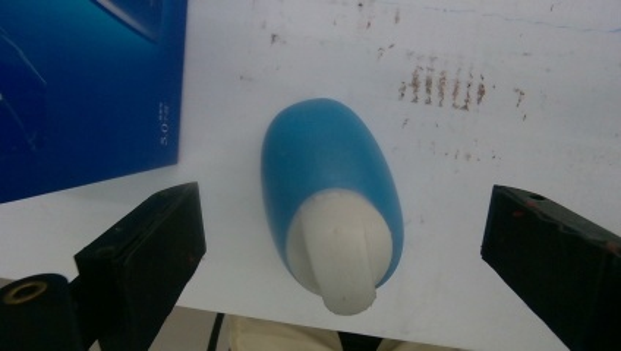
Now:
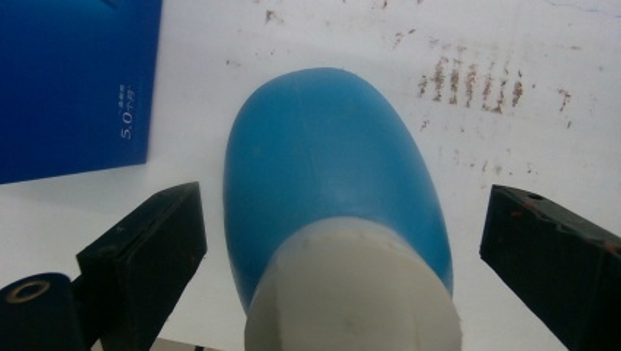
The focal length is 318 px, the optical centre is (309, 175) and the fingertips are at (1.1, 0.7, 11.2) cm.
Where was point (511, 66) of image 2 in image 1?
[475, 71]
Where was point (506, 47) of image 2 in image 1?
[469, 56]
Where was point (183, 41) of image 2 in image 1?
[204, 62]
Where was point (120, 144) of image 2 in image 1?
[158, 149]
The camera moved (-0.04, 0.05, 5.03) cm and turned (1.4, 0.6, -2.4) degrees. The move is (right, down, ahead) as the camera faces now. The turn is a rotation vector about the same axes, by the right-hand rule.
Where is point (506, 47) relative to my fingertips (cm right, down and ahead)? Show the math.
Match in image 1: (469, 56)
Lens distortion: small
Without the rotation = (469, 56) rotated by (-1.4, -0.6, 2.4) degrees = (468, 72)
Disparity in x = 468 - 506 = -38 px
Pixels from centre = 468 - 309 = 159 px
Depth = (focal length * move right - pixels from centre * move ahead) / disparity = (318 * (-0.04) - 159 * 5.03) / (-38) = (-12.72 - 799.77) / (-38) = -812.49 / (-38) = 21.4 cm
Right of the camera ≈ 13.4 cm
Down from the camera ≈ -8.7 cm
From the fingertips = (right, down, depth) - fingertips = (13.4, -8.7, 21.4) - (1.1, 0.7, 11.2) = (12.3, -9.4, 10.2) cm
Is that point where the fingertips would close? no
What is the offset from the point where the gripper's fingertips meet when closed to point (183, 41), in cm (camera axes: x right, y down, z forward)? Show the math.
Match in image 1: (204, 62)
Lens distortion: small
Without the rotation = (204, 62) rotated by (-1.4, -0.6, 2.4) degrees = (206, 66)
Disparity in y = 66 - 41 = 25 px
Pixels from centre = 66 - 175 = -109 px
Depth = (focal length * move down - pixels from centre * move ahead) / disparity = (318 * 0.05 - (-109) * 5.03) / 25 = (15.9 - (-548.27)) / 25 = 564.17 / 25 = 22.6 cm
Right of the camera = (x - centre x) * depth / focal length = (183 - 309) * 22.6 / 318 = -9.0 cm
Down from the camera = (y - centre y) * depth / focal length = (41 - 175) * 22.6 / 318 = -9.5 cm
From the fingertips = (right, down, depth) - fingertips = (-9.0, -9.5, 22.6) - (1.1, 0.7, 11.2) = (-10.1, -10.2, 11.4) cm
Is that point where the fingertips would close? no
